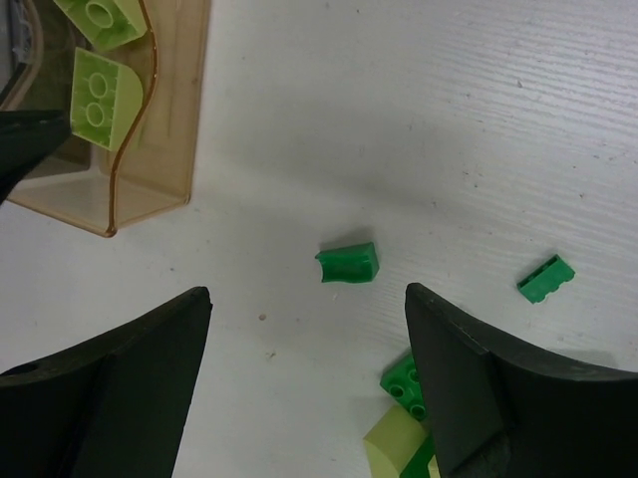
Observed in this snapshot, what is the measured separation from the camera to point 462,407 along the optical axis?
89mm

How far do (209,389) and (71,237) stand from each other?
151mm

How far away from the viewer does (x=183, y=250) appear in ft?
0.836

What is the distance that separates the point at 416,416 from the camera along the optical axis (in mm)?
217

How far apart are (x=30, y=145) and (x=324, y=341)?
173 millimetres

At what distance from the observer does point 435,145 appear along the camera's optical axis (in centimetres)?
18.7

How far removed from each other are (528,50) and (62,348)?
0.385 m

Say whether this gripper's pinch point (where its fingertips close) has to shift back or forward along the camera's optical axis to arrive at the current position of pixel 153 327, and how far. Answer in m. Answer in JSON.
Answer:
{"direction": "back", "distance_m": 0.049}

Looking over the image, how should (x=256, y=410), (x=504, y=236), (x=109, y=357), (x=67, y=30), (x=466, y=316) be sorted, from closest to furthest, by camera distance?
(x=109, y=357) → (x=466, y=316) → (x=504, y=236) → (x=67, y=30) → (x=256, y=410)

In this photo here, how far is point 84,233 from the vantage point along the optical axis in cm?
28.1

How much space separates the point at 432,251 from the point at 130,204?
159 millimetres

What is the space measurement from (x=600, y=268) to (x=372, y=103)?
0.131 meters

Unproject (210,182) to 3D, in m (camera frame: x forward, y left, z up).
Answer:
(0.234, 0.065, 0.035)

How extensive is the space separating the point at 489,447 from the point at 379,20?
0.580 ft

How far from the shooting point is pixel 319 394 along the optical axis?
0.251 meters

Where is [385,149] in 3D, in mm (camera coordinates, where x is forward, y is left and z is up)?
(195, -32, 46)

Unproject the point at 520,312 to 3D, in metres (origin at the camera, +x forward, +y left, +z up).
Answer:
(0.196, -0.100, -0.035)

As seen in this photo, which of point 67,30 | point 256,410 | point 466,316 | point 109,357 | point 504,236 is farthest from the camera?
point 256,410

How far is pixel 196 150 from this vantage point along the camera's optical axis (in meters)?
0.231

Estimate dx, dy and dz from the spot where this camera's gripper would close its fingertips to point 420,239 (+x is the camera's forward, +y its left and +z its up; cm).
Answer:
(5.3, -5.6, 2.0)

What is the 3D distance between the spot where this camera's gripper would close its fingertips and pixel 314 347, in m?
0.104

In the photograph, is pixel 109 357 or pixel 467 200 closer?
pixel 109 357

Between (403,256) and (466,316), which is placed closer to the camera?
(466,316)

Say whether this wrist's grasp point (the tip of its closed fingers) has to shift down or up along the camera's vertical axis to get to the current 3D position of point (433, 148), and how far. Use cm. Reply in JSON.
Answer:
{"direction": "up", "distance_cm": 6.4}

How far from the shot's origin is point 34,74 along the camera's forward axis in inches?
7.97

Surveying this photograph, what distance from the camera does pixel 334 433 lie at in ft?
0.841

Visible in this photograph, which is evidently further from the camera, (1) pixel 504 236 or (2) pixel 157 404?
(1) pixel 504 236
